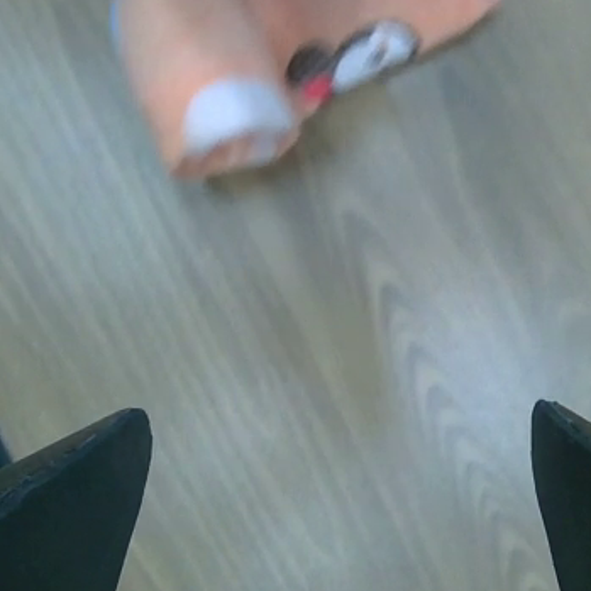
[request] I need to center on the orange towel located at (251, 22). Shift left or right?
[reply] Left.
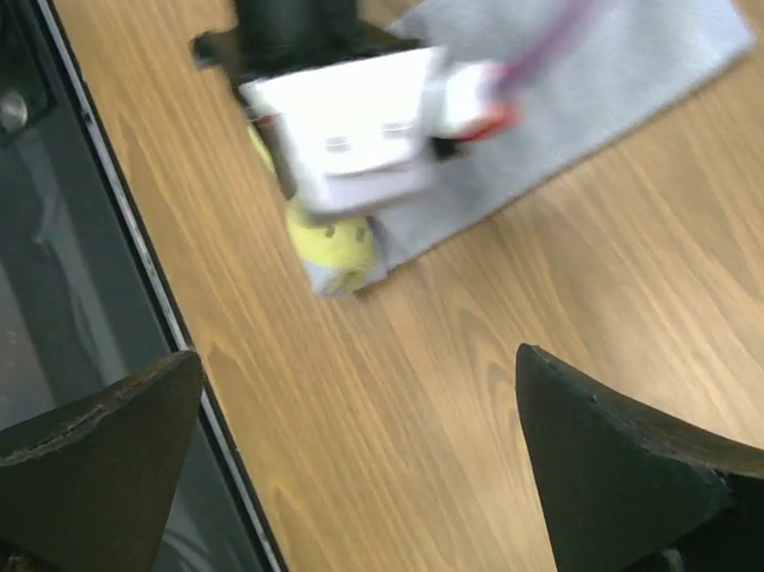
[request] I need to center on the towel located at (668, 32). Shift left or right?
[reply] Right.
